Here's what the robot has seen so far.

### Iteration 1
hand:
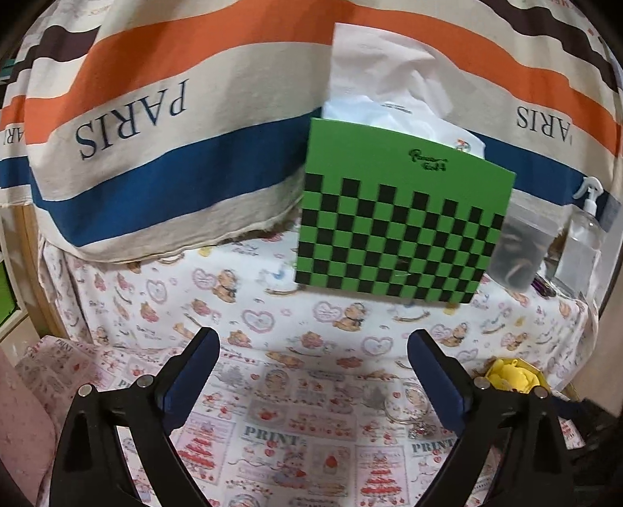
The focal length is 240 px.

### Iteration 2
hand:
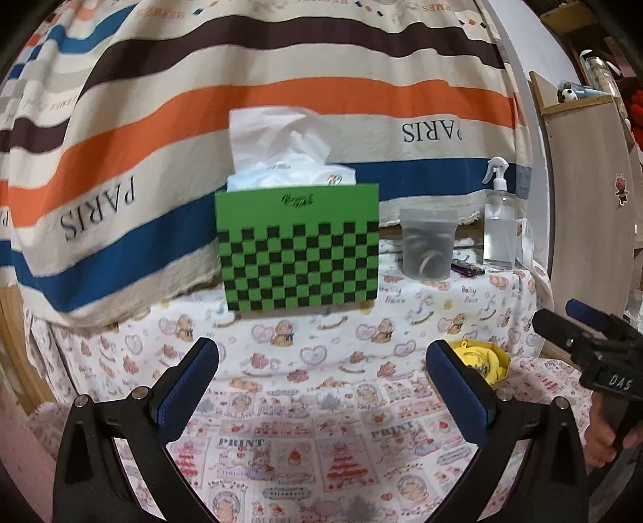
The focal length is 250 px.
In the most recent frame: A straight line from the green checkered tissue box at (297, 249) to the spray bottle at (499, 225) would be 37.6 cm long.
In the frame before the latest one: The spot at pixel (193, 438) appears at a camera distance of 16.5 cm.
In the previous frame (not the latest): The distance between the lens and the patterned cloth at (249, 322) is 25.1 cm.
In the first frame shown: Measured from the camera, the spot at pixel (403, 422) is 21.3 cm away.
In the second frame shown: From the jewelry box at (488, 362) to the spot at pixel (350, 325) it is 22.9 cm.
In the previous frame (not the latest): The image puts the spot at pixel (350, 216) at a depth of 17.5 cm.
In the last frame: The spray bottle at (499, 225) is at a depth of 36.4 cm.
